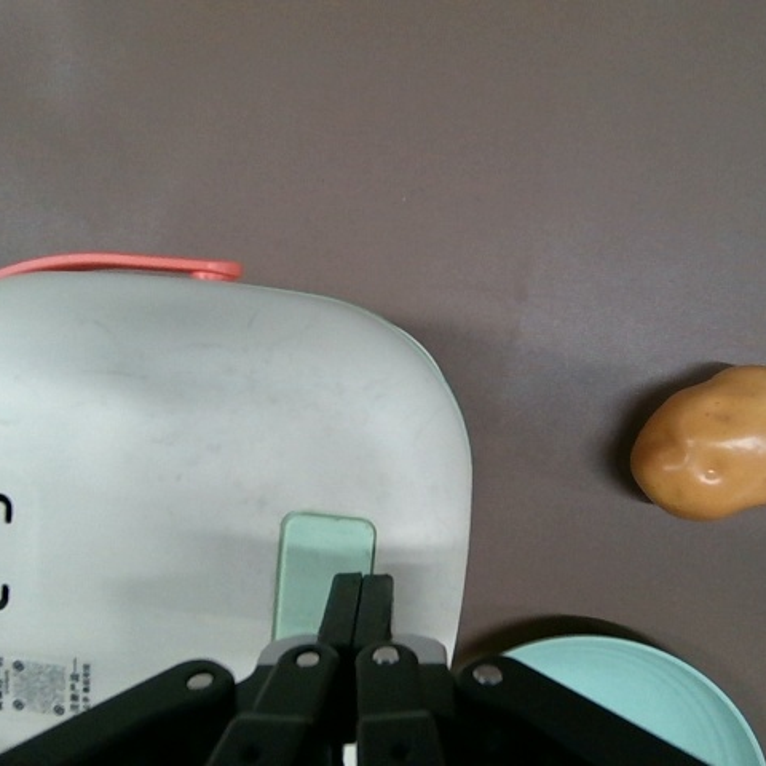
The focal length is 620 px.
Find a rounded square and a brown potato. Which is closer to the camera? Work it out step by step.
Rounded square: at (326, 557), depth ≈ 16.7 cm
Brown potato: at (723, 441), depth ≈ 28.9 cm
Comparison: 16.7 < 28.9
Closer to the camera: rounded square
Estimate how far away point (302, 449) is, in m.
0.17
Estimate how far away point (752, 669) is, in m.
0.35
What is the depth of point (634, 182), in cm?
33.4
